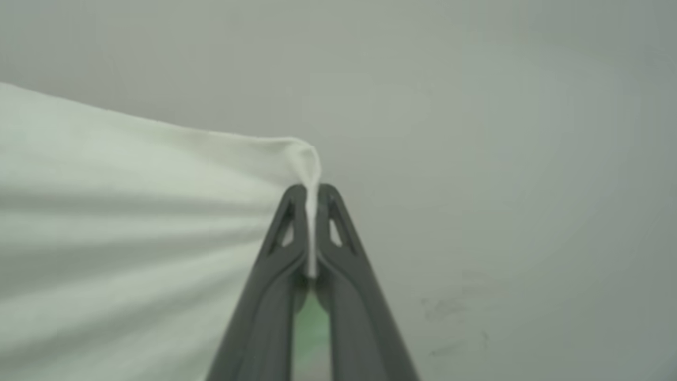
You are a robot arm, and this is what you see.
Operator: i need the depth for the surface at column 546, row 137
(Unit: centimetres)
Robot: Looks like 42.2 cm.
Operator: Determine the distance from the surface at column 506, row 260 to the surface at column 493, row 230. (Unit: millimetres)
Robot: roughly 53 mm
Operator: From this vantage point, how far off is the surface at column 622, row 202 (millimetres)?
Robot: Maybe 476 mm.
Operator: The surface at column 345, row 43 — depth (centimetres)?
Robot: 34.8 cm from the camera.
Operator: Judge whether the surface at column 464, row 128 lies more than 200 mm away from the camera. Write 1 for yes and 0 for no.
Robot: 1
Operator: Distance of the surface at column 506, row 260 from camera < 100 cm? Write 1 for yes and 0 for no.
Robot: 1
